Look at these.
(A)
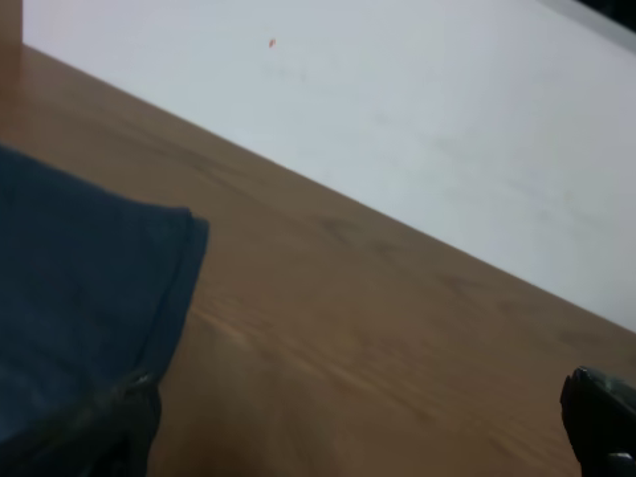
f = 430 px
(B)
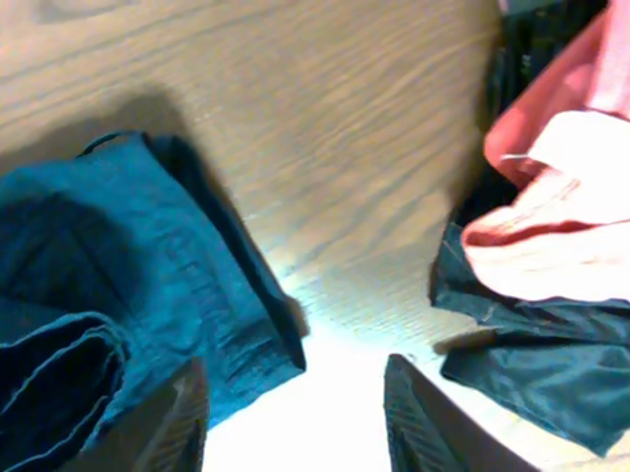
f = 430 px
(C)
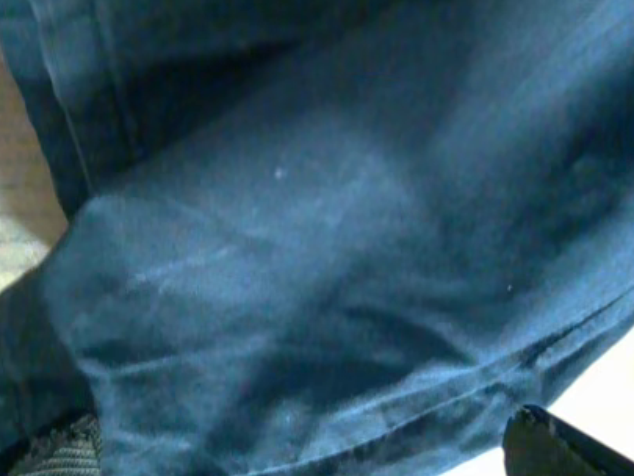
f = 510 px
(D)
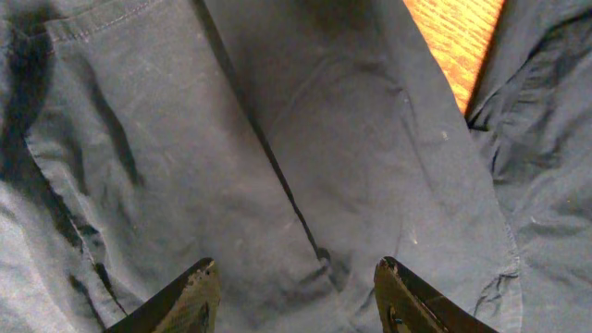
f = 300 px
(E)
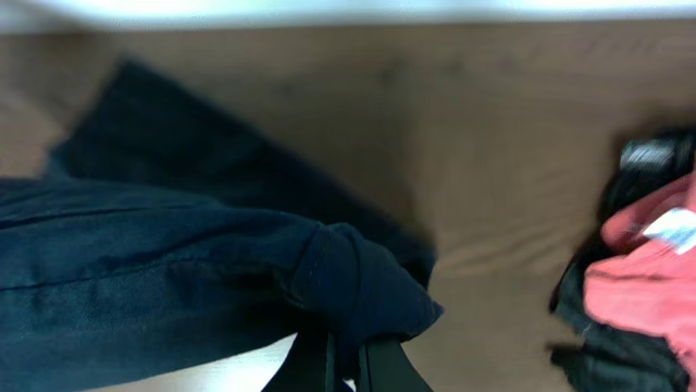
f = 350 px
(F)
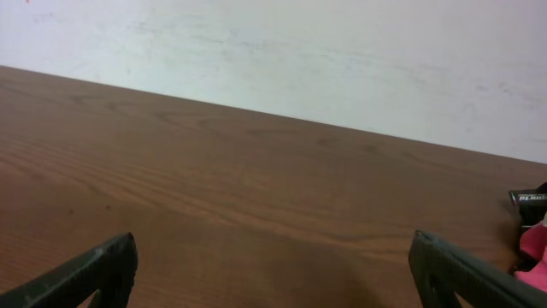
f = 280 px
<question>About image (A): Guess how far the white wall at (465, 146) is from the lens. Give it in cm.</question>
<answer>around 60.9cm</answer>
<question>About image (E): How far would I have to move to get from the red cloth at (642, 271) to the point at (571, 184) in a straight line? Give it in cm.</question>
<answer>around 12.6cm</answer>
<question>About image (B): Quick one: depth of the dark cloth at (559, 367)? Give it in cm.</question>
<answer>around 33.1cm</answer>
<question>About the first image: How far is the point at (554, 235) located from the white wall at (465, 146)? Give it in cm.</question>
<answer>around 20.7cm</answer>
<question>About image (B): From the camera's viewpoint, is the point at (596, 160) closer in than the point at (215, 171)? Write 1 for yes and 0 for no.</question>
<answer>1</answer>
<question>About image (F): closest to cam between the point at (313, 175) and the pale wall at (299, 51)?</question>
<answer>the point at (313, 175)</answer>
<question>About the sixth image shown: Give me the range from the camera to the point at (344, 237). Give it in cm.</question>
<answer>around 33.4cm</answer>
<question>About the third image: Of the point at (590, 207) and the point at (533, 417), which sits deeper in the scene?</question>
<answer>the point at (590, 207)</answer>
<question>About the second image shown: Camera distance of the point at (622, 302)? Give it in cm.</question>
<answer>around 31.2cm</answer>
